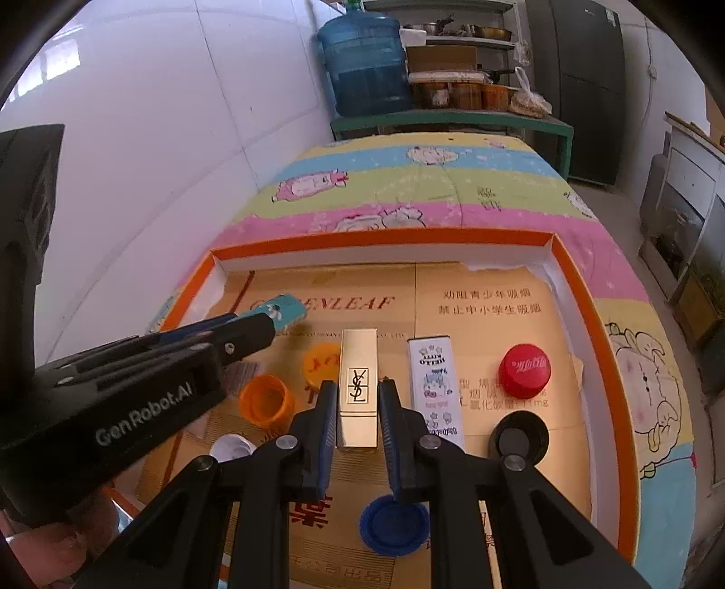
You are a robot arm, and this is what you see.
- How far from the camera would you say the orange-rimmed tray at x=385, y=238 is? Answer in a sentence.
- The orange-rimmed tray at x=385, y=238 sits about 20.2 cm away.
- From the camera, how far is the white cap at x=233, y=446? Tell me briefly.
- About 13.2 cm.
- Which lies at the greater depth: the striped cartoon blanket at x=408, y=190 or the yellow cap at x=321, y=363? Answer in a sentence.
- That's the striped cartoon blanket.
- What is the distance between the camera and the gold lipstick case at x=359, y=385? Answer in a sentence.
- The gold lipstick case at x=359, y=385 sits about 12.0 cm away.
